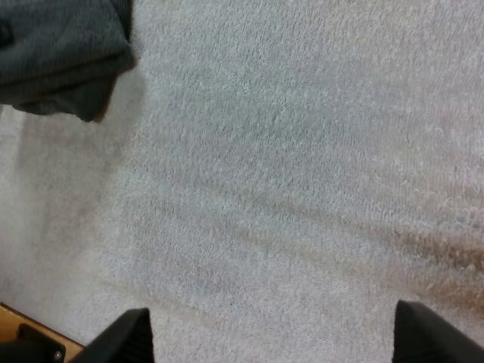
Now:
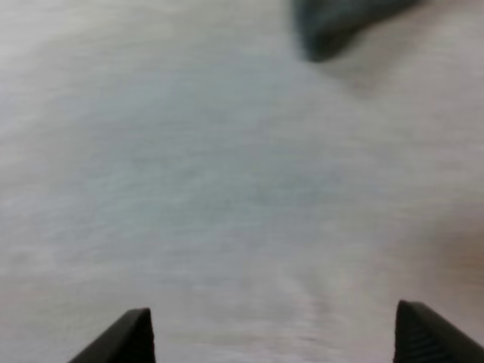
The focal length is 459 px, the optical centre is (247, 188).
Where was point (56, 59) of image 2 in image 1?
out of view
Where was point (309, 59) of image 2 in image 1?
out of view
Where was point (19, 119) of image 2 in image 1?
out of view
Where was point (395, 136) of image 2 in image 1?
out of view
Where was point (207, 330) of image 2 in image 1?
[419, 178]
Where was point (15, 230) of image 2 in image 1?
[188, 38]
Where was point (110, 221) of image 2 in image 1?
[310, 40]
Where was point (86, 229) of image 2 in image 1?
[276, 46]
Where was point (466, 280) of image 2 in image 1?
out of view
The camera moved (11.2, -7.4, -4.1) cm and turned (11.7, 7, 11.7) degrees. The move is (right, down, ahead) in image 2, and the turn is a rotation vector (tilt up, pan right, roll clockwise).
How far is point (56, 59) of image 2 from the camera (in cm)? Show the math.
Match in image 1: out of view, so can't triangulate
Depth: about 49.3 cm
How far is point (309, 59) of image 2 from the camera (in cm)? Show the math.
Match in image 1: out of view, so can't triangulate
Depth: about 36.3 cm
